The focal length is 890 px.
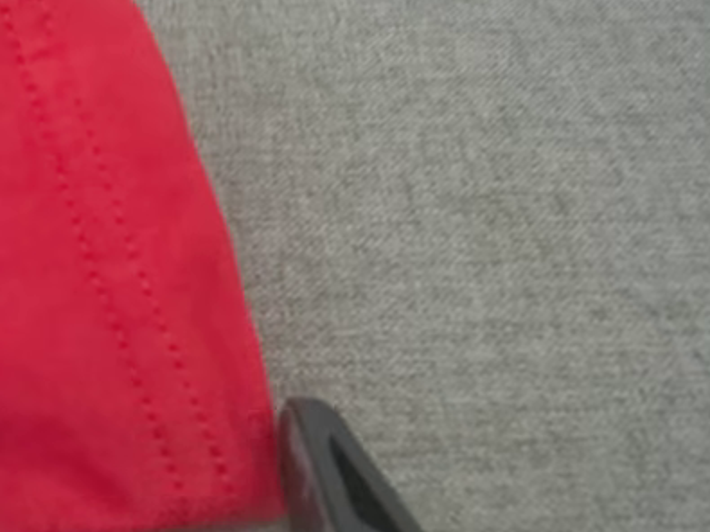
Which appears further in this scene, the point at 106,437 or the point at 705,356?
the point at 705,356

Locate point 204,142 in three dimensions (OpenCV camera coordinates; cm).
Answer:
(-2.2, -1.8, 13.1)

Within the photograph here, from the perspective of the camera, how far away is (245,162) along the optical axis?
0.130 metres

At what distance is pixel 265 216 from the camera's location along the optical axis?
0.125 meters

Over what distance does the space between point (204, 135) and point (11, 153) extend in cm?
3.7

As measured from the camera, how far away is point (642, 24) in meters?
0.163

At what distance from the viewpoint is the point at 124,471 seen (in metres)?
0.094

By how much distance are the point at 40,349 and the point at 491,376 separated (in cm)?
5.5

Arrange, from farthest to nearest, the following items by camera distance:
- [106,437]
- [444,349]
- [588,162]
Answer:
[588,162], [444,349], [106,437]

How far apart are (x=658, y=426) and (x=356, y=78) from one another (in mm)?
67

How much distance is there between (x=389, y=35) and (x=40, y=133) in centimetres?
6.8

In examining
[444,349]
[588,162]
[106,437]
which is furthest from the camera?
[588,162]

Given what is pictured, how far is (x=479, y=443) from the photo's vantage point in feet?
0.362

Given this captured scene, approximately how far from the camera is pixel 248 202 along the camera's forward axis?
0.126m

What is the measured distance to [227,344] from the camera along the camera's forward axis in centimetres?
10.2

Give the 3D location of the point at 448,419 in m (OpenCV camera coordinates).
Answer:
(0.011, 0.019, 0.111)

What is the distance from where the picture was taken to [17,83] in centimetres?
10.3

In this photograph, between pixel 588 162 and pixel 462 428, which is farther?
pixel 588 162

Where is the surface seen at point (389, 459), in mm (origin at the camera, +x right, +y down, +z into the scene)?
(4, 23, 107)

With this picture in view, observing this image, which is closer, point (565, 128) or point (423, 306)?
point (423, 306)

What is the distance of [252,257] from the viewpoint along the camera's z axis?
0.120 meters

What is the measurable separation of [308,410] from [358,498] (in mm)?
12
